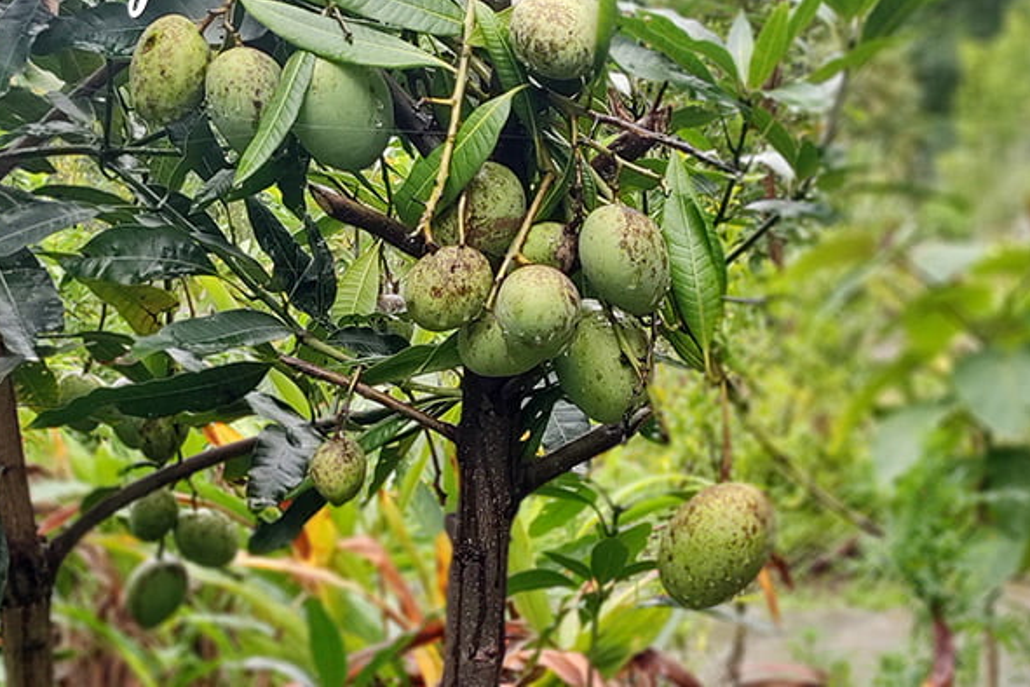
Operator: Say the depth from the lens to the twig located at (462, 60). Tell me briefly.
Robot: About 1.34 meters.
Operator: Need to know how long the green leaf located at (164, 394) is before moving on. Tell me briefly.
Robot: 0.19 meters, roughly.
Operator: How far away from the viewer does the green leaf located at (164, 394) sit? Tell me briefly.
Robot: Roughly 1.49 meters from the viewpoint.
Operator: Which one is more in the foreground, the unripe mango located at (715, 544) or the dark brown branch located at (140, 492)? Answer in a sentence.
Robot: The closer one is the unripe mango.
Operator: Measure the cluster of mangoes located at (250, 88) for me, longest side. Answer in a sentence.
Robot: It measures roughly 0.19 meters.
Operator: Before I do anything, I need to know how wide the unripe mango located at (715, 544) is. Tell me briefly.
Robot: The unripe mango located at (715, 544): about 0.08 meters.
